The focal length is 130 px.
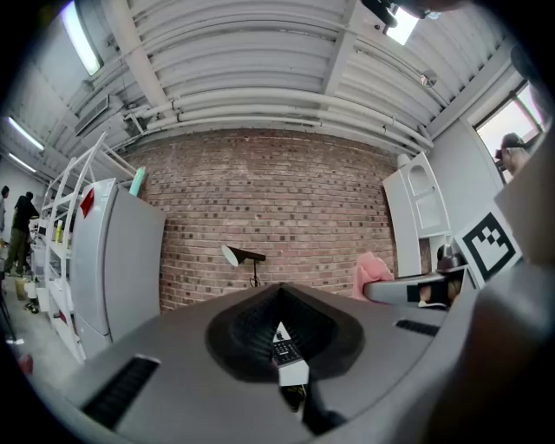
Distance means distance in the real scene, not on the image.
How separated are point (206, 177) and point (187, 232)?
52.4cm

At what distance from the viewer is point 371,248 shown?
42.33 inches

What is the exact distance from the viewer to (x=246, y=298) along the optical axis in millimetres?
77

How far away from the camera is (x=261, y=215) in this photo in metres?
1.05

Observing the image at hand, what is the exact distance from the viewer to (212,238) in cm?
95.6

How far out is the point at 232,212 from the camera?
1026mm

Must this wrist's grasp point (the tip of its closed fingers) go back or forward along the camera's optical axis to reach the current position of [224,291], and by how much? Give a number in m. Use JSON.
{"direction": "forward", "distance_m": 0.754}

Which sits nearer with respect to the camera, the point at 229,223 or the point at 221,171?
the point at 229,223

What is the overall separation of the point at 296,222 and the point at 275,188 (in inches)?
13.64

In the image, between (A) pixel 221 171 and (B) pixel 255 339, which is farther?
(A) pixel 221 171

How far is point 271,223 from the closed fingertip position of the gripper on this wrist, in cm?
93.1

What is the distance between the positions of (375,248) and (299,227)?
787 mm

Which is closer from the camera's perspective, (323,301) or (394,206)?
(323,301)

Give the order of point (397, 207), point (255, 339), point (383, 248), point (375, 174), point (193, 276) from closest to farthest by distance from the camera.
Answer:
point (255, 339)
point (193, 276)
point (397, 207)
point (383, 248)
point (375, 174)

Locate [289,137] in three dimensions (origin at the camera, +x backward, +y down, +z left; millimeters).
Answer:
(-1312, -924, -118)

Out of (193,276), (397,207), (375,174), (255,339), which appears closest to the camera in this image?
(255,339)

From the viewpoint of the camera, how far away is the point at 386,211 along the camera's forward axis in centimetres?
120.6

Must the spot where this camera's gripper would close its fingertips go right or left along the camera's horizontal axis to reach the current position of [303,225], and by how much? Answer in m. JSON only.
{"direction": "right", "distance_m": 0.194}

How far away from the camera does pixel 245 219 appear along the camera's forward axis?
1.02 metres

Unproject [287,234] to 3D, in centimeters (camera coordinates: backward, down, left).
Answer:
(-102.8, 11.4, -7.1)

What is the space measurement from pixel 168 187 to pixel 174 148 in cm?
52.4

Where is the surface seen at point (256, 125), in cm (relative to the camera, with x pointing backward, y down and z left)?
(-129.6, -109.1, 25.6)

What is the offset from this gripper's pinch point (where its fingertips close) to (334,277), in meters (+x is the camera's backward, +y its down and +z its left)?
(-0.866, 0.415, -0.449)

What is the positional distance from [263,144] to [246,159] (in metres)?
0.26

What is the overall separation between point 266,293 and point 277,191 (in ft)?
3.52

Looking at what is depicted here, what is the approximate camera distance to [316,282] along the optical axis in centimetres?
95.3

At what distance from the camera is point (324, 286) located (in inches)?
37.38
